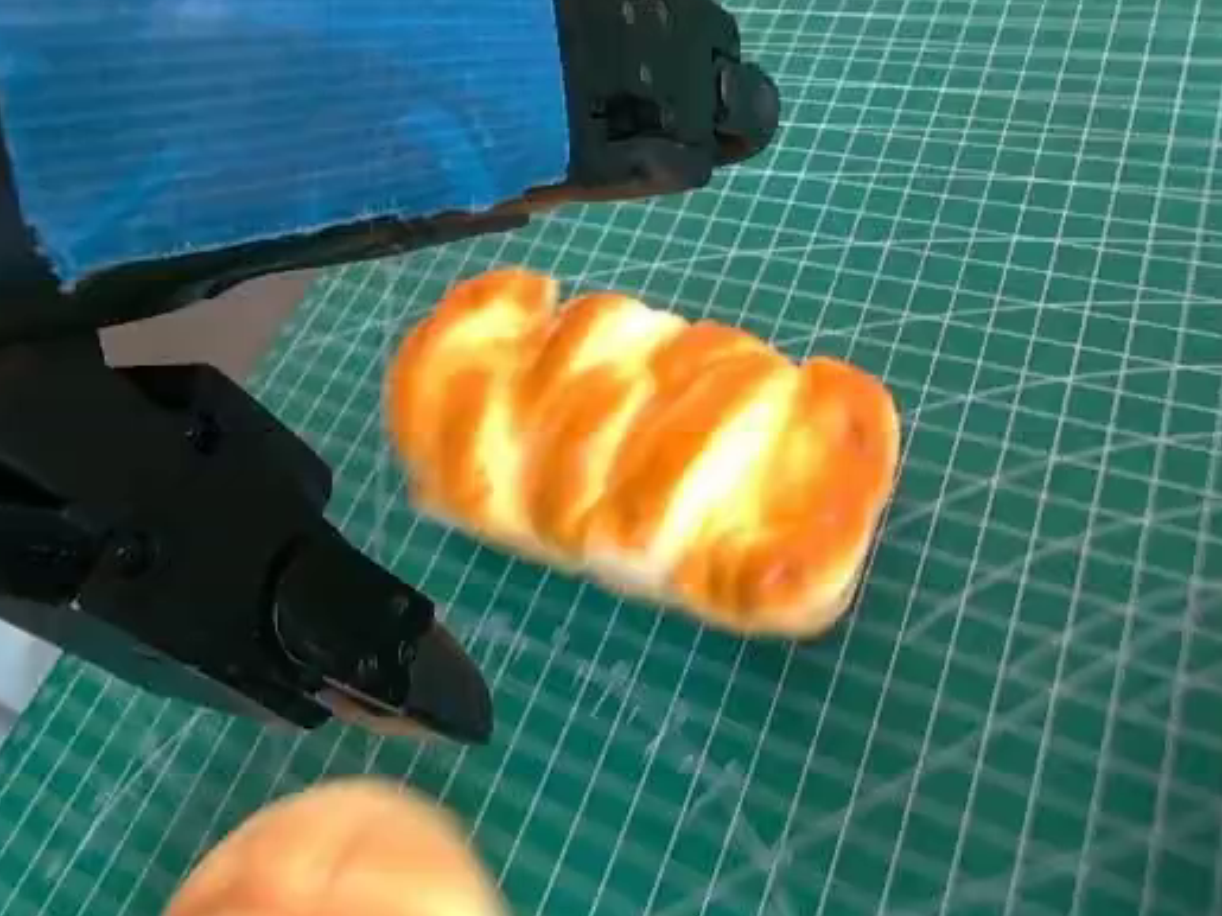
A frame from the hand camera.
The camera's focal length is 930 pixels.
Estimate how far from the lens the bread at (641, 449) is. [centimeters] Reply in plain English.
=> The camera sees the bread at (641, 449) at a depth of 18.5 centimeters.
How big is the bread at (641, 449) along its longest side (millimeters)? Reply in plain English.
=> From one end to the other, the bread at (641, 449) is roughly 110 millimeters.
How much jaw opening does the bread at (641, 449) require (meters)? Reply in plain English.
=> From the image, the width of the bread at (641, 449) is estimated at 0.060 meters.
